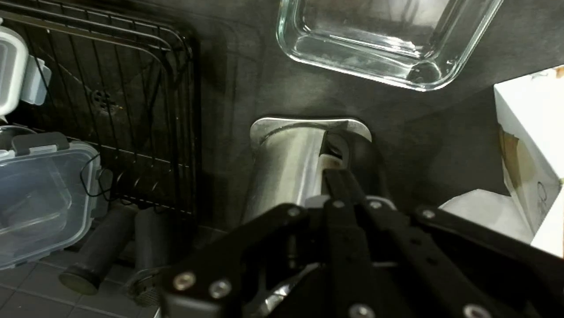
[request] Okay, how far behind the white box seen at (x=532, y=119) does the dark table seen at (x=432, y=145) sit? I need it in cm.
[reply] around 13.2 centimeters
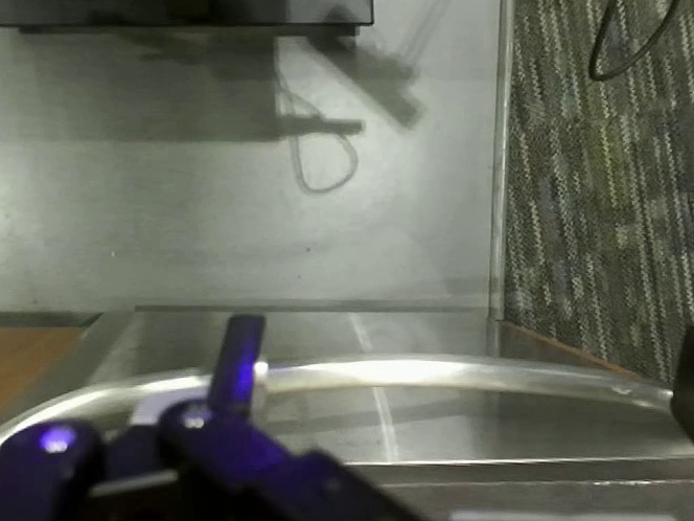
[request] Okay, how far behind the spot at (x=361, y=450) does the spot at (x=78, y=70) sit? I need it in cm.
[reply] around 77.8 centimeters
